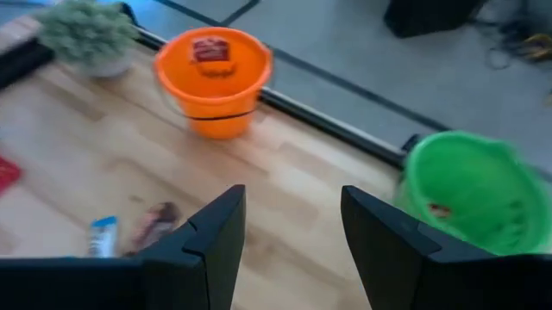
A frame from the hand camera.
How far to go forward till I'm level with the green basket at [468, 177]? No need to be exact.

Approx. 27 centimeters

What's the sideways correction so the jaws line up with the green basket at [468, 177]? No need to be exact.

Right by 27 centimeters

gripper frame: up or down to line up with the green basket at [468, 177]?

Down

